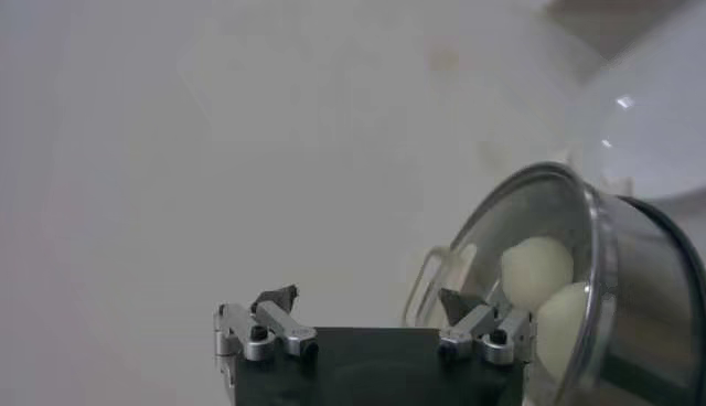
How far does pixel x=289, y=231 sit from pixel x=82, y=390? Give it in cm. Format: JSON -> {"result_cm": 41.9}
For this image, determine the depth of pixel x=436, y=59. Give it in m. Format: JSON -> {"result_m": 0.779}
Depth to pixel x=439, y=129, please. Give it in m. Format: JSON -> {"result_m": 0.749}
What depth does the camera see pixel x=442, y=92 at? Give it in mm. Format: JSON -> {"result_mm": 766}
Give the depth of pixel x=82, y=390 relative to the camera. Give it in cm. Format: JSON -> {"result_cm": 58.5}
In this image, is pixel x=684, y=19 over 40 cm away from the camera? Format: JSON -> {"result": true}
